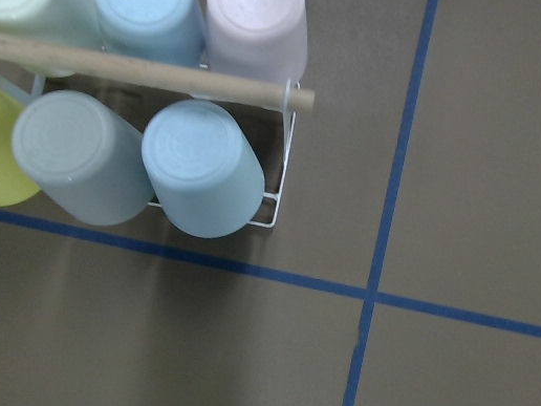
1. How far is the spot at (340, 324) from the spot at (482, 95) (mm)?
242 millimeters
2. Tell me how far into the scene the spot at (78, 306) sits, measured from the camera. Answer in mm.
424 millimeters
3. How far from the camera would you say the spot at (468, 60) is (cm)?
44 centimeters
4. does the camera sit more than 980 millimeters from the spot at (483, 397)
No
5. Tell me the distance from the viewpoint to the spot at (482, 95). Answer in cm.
43 centimeters
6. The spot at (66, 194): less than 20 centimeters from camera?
No
